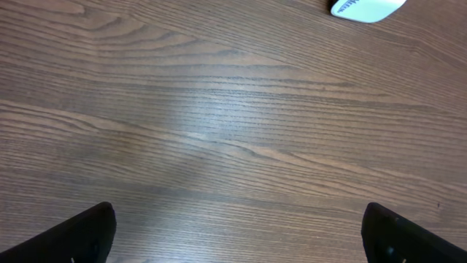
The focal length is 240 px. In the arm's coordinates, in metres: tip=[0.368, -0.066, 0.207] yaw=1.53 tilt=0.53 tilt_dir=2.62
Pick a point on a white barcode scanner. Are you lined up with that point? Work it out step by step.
White barcode scanner: at (365, 11)
Where the gripper would land: (189, 159)
Gap right in the image ≈ 0.237 m
Gap up in the image ≈ 0.206 m
Image right, in the arm's axes = (cos(yaw), sin(yaw)) = (cos(1.53), sin(1.53)) = (0.041, 0.999)
Image up, in the arm's axes = (-sin(yaw), cos(yaw)) = (-0.999, 0.041)
Move = gap right · image right + gap up · image up = 0.237 · (0.041, 0.999) + 0.206 · (-0.999, 0.041) = (-0.196, 0.245) m
New position = tip + move = (0.368, -0.066) + (-0.196, 0.245) = (0.172, 0.179) m
Length of the move = √((-0.196)² + 0.245²) = 0.314 m
Lined up (within 0.02 m)? 0.314 ≥ 0.02, so no
